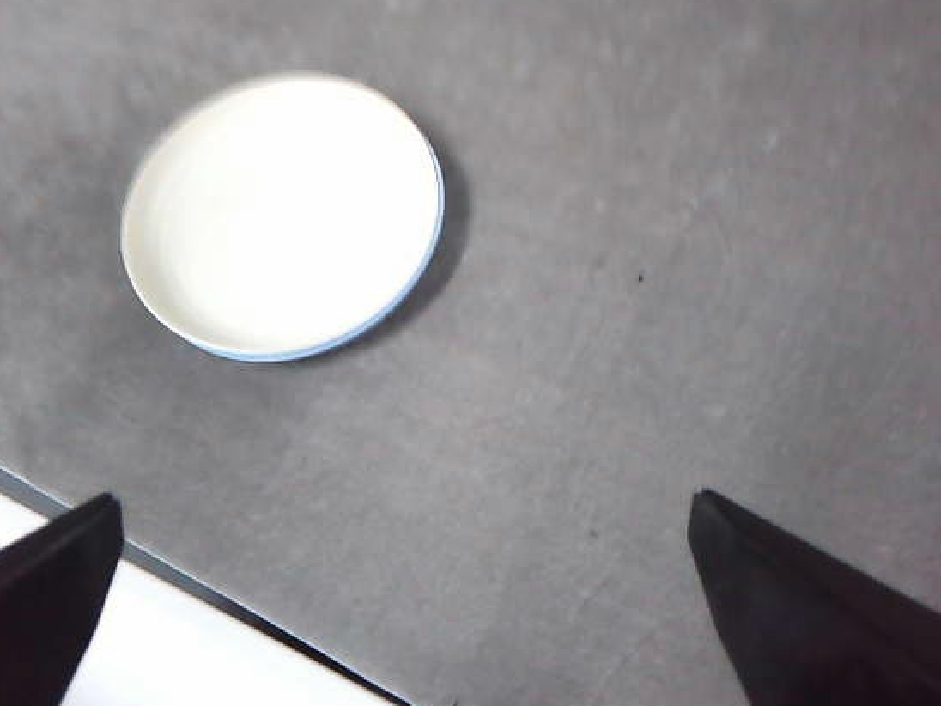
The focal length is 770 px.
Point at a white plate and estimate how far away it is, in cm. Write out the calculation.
Location: (282, 220)
Opposite edges: (171, 329), (395, 105)
Apparent size = sqrt((395 - 171)^2 + (329 - 105)^2) = 317 px
True size: about 20.1 cm
Depth = focal length * true size / apparent size = 770 * 20.1 / 317 = 48.8 cm
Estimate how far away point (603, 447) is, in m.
0.404
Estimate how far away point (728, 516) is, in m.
0.110
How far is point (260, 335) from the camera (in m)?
0.468
